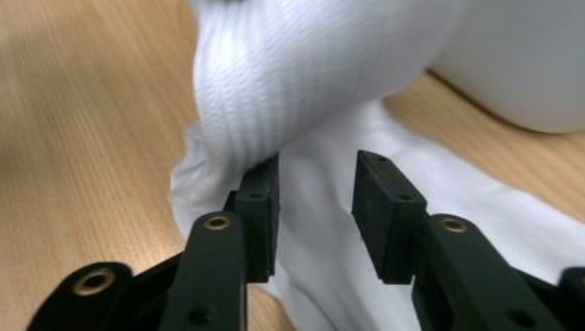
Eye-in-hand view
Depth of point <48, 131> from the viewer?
0.149 m
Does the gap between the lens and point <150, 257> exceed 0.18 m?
no
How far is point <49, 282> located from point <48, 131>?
0.076 m
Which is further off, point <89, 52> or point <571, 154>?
point <89, 52>
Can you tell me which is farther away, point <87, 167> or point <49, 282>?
point <87, 167>
